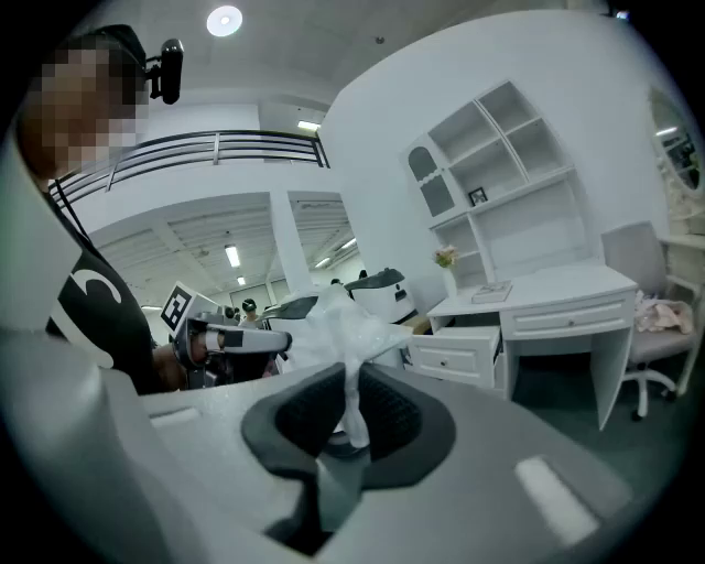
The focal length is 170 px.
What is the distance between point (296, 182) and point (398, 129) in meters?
1.41

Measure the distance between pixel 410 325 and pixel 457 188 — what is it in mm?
971

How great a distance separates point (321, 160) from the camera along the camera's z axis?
8.178 feet

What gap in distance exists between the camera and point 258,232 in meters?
2.96

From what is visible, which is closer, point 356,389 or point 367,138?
point 356,389

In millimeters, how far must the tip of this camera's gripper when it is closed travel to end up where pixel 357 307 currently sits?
40

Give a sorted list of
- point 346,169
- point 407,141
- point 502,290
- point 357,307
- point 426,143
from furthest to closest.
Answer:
point 346,169
point 407,141
point 426,143
point 502,290
point 357,307

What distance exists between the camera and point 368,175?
1.86m

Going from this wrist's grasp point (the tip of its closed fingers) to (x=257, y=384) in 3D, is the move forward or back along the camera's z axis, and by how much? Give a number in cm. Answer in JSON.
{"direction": "back", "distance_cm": 3.9}

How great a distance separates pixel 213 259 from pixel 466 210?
4.57 metres

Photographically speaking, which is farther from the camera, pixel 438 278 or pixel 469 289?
pixel 438 278

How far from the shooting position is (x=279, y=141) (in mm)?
2102

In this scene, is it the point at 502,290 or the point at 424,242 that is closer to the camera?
the point at 502,290

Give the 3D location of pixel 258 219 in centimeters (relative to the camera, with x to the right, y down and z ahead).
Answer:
(-165.0, -105.9, 254.9)

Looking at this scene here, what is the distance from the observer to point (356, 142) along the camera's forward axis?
6.071 ft

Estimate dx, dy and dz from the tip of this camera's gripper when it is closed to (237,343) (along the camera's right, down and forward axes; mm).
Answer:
(-129, 20, 58)

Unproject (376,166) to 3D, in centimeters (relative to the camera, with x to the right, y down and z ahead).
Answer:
(26.5, -135.4, 173.6)

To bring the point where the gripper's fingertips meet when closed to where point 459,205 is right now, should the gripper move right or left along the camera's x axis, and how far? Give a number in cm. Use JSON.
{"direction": "right", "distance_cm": 70.6}

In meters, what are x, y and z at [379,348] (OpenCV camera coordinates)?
(0.018, 0.047, 0.109)

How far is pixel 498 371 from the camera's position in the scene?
0.53 metres

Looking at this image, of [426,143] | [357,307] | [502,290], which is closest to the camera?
[357,307]

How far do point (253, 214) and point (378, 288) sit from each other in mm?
2369

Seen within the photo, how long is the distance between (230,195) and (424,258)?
220.0 centimetres

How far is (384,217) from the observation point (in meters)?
1.82

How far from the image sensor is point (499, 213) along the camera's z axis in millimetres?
929

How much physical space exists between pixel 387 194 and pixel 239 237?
9.329 feet

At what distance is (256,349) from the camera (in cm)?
17.2
